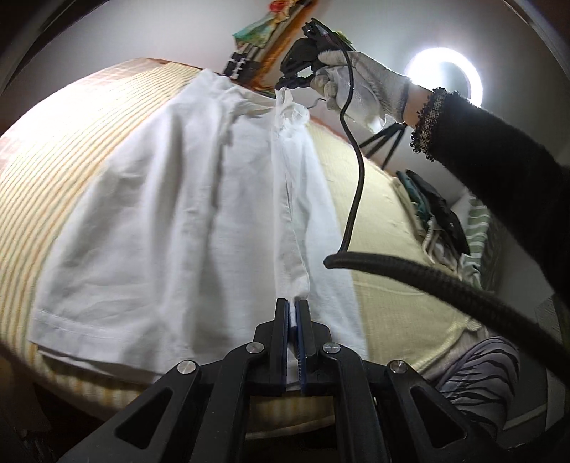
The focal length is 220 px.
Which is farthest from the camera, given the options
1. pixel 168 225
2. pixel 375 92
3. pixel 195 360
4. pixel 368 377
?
pixel 375 92

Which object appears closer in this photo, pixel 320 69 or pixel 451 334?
pixel 320 69

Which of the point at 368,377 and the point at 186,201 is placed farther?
the point at 186,201

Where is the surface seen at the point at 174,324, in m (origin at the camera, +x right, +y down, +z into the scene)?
(-0.059, 0.041, 0.098)

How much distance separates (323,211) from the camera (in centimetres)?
23.5

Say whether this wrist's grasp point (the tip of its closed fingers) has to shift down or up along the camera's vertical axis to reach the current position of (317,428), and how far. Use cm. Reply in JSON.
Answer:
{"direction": "down", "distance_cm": 9.3}

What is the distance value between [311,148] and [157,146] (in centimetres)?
23.5

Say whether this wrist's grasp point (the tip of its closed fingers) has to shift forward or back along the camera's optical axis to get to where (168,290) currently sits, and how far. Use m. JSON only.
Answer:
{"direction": "back", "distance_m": 0.022}

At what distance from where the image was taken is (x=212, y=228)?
14.9 cm

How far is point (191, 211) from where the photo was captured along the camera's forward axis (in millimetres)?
145

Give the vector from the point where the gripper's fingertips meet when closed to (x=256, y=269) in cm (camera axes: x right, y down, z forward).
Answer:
(-2.1, -1.8, 1.9)

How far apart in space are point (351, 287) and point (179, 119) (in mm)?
253

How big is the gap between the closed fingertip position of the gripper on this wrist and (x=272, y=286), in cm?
2.1

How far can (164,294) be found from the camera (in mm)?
106

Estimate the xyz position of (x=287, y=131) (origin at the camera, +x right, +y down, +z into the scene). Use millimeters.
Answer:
(1, -180, 311)

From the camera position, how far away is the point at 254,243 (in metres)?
0.162

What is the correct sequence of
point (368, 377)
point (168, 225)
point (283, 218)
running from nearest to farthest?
point (368, 377), point (168, 225), point (283, 218)

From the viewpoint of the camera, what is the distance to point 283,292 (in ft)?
0.451

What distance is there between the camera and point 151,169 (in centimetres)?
14.1

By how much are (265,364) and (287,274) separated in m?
0.077

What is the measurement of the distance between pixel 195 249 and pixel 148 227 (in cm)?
3.6

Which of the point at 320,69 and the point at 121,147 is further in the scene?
the point at 320,69

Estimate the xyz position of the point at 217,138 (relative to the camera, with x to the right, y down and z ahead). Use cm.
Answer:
(-7.4, -11.5, 20.5)

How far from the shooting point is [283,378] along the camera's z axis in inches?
2.59

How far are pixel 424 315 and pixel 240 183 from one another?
0.294 m

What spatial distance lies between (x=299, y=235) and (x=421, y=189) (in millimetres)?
418

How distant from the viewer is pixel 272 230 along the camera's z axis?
0.586 feet
